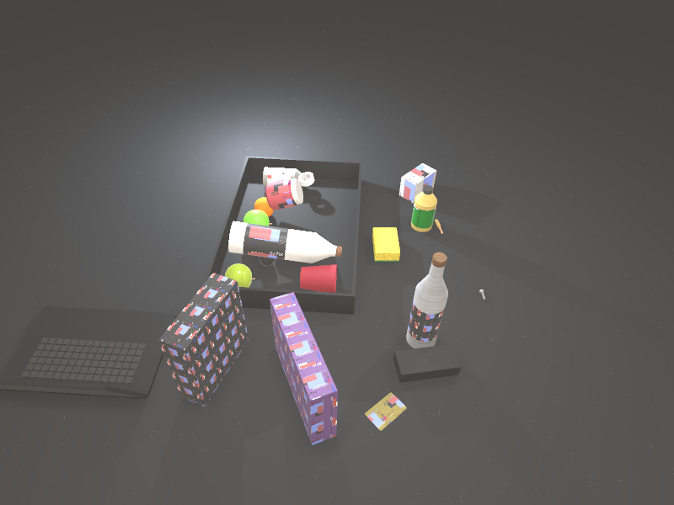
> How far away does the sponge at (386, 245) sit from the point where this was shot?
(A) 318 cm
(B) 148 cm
B
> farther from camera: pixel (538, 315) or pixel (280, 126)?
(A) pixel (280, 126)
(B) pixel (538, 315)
A
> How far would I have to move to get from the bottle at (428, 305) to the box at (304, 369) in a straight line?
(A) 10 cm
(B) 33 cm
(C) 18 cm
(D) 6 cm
B
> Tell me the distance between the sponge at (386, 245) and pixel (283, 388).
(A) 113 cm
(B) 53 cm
B
